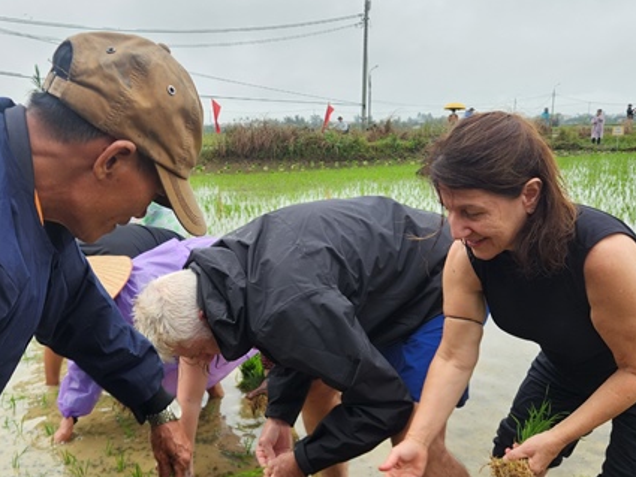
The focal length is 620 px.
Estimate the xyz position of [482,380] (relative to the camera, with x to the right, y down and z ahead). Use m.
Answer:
(1.19, 1.03, 4.52)

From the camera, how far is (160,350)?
2452 millimetres

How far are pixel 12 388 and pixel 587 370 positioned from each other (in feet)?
13.2

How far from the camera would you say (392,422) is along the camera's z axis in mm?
2279

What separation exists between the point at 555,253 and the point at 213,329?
1179 mm

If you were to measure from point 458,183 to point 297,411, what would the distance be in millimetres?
1540

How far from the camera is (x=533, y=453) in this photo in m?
1.91

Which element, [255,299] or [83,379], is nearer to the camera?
[255,299]

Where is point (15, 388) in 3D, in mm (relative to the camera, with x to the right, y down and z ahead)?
(-2269, 1119, 4410)

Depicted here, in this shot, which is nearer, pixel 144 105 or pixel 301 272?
pixel 144 105

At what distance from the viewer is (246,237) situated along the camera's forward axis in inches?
98.1

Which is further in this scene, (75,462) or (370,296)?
(75,462)

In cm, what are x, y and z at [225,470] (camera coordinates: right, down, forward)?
(-52, 130, 334)

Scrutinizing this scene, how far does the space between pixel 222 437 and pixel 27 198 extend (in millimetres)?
2701

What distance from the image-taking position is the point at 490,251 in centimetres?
192

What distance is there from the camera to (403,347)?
2671 mm

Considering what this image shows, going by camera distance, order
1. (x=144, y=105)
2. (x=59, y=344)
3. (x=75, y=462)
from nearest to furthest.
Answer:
(x=144, y=105)
(x=59, y=344)
(x=75, y=462)

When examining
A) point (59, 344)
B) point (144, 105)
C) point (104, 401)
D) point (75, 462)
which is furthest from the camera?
point (104, 401)

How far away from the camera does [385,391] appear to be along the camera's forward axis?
2246mm

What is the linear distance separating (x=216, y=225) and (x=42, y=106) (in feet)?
25.5

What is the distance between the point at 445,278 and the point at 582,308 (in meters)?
0.49

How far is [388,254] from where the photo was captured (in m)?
2.58

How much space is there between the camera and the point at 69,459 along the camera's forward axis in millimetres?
3348
